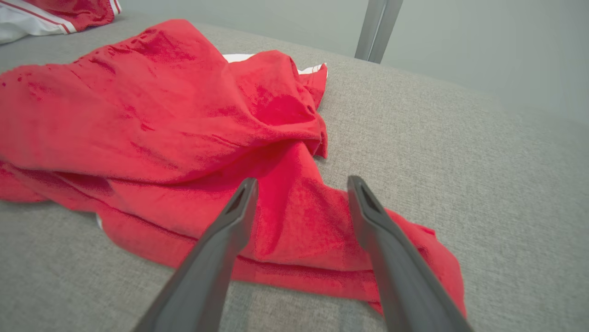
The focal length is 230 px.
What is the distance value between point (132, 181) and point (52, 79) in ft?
0.283

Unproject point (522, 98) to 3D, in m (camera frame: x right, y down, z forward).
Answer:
(0.571, -0.167, 0.546)

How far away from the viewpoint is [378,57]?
0.603 metres

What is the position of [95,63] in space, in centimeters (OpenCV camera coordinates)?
(-14.0, -7.1, 15.3)

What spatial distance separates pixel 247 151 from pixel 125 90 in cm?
9.5

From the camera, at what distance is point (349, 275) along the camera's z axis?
11.4cm

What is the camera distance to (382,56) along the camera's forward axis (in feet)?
1.964

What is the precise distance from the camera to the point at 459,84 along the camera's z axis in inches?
22.77

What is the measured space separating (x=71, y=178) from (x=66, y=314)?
71mm

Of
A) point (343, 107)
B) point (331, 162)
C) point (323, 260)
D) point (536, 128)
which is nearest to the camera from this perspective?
point (323, 260)

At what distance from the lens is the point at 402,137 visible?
0.676ft

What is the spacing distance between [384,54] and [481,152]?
483 mm

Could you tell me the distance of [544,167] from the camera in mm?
206

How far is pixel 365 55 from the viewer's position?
1.990 feet

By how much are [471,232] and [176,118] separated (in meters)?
0.206

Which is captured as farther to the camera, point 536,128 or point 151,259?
point 536,128

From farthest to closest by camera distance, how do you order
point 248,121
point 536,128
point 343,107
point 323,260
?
point 536,128 → point 343,107 → point 248,121 → point 323,260

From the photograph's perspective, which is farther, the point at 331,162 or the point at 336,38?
the point at 336,38

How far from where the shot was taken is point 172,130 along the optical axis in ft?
0.402

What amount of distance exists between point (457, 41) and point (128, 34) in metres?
0.659

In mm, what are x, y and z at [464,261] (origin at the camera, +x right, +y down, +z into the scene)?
(106, 60, 138)

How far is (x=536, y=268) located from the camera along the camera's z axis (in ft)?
0.459

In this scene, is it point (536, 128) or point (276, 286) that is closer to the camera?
point (276, 286)
